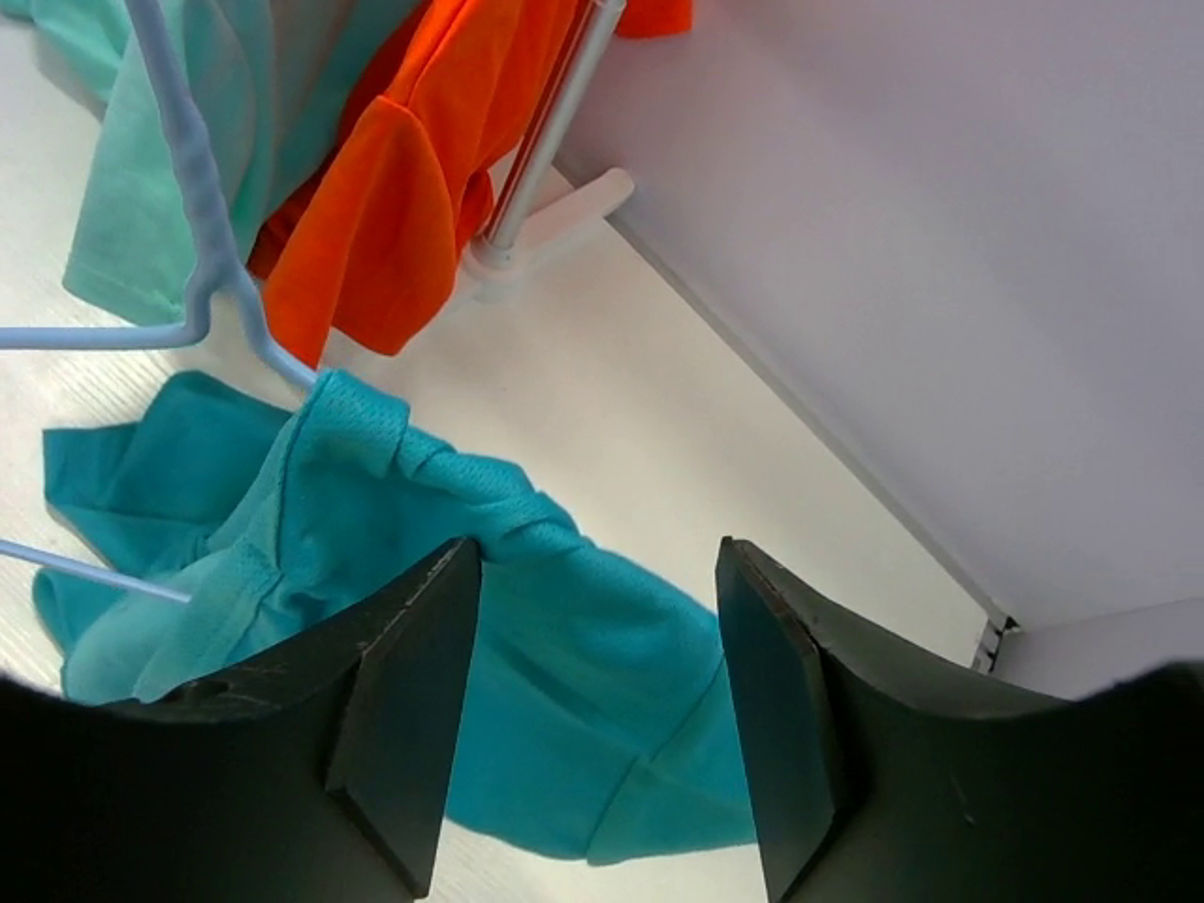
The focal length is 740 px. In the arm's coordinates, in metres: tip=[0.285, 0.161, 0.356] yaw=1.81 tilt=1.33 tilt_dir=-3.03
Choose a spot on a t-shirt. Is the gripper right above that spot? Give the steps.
T-shirt: at (567, 678)
Going straight down, the gripper lands at: (577, 563)
Error right in the picture ≈ 0.011 m
Error up in the picture ≈ -0.018 m
Picture right, in the arm's axes = (cos(yaw), sin(yaw)) = (cos(1.81), sin(1.81)) = (-0.237, 0.972)
Picture up, in the arm's axes = (-sin(yaw), cos(yaw)) = (-0.972, -0.237)
Move = error right × picture right + error up × picture up = 0.011 × (-0.237, 0.972) + (-0.018) × (-0.972, -0.237) = (0.015, 0.015) m
Target = tip + move = (0.285, 0.161) + (0.015, 0.015) = (0.300, 0.176) m
Distance to move = √(0.015² + 0.015²) = 0.021 m
Lined up (within 0.02 m)? 0.021 ≥ 0.02, so no
